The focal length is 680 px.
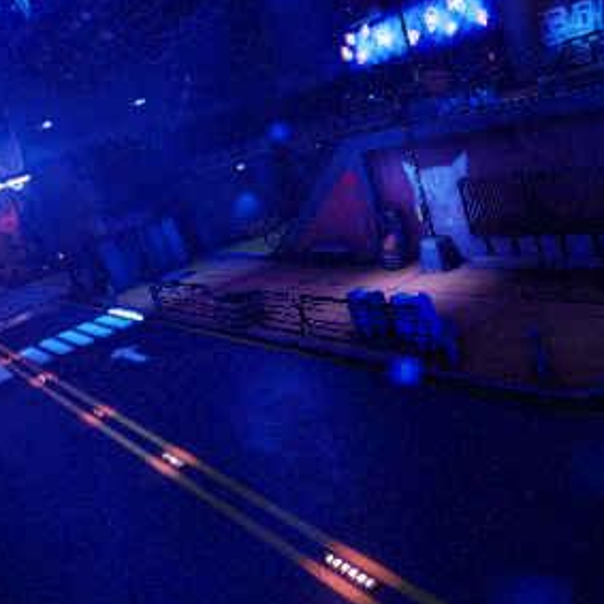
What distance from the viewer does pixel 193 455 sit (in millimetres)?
15142

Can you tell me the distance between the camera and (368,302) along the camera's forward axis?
1661cm

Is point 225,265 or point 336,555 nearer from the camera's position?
point 336,555

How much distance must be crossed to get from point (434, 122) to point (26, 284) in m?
38.7

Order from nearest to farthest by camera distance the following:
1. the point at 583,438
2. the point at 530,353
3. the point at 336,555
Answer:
the point at 336,555
the point at 583,438
the point at 530,353

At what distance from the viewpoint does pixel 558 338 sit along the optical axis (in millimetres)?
14462

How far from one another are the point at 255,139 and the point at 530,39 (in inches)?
633

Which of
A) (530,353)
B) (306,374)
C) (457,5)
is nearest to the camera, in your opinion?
(530,353)

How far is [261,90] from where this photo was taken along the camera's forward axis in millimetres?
38922

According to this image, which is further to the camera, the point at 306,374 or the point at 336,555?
the point at 306,374

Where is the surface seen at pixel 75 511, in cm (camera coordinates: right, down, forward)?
(-450, 410, 1444)

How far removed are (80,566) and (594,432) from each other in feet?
29.5

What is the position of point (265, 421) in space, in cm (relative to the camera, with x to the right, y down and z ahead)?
(-77, 257, 1562)

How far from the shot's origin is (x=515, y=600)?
28.0ft

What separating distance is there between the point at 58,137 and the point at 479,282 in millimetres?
22335

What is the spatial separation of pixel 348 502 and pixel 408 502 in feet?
3.48

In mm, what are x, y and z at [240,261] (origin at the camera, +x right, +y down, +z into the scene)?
(-2954, -2139, 33478)

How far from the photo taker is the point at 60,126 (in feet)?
106

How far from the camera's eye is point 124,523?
13315mm

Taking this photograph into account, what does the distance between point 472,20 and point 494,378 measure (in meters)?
24.9

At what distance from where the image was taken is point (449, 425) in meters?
12.9

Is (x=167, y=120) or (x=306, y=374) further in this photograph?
(x=167, y=120)

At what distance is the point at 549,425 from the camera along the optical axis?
38.8 feet
